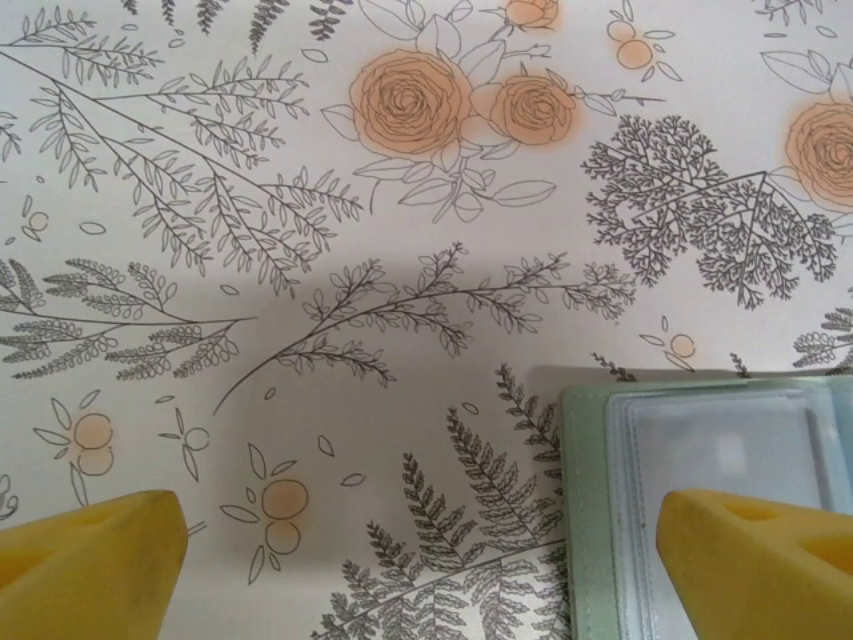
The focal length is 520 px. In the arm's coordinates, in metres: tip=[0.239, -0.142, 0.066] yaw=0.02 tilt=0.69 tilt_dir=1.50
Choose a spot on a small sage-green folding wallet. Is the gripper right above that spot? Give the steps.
Small sage-green folding wallet: pixel (771, 439)
Spot straight below the gripper: (425, 487)
Gap right in the picture ≈ 0.102 m
Gap up in the picture ≈ 0.012 m
Picture right, in the arm's axes = (cos(yaw), sin(yaw)) = (cos(0.02), sin(0.02)) = (1.000, 0.020)
Picture up, in the arm's axes = (-sin(yaw), cos(yaw)) = (-0.020, 1.000)
Move = gap right × picture right + gap up × picture up = 0.102 × (1.000, 0.020) + 0.012 × (-0.020, 1.000) = (0.102, 0.014) m
Target = tip + move = (0.239, -0.142) + (0.102, 0.014) = (0.341, -0.128) m
Length of the move = √(0.102² + 0.014²) = 0.103 m
Lined up (within 0.02 m)? 0.103 ≥ 0.02, so no
